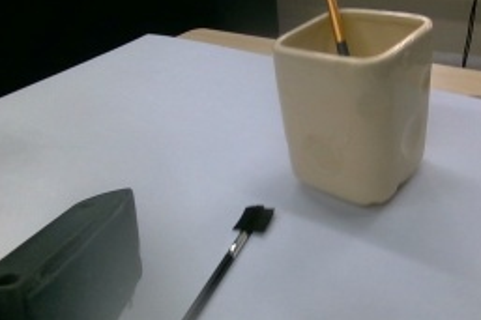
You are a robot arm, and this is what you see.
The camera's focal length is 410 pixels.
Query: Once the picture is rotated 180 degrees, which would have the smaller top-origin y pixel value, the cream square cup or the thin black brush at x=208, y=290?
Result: the thin black brush
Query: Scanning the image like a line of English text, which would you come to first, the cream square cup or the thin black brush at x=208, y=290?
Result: the thin black brush
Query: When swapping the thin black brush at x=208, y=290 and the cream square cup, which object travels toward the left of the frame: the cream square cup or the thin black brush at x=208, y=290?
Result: the cream square cup
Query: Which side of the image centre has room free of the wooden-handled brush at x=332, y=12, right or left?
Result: left
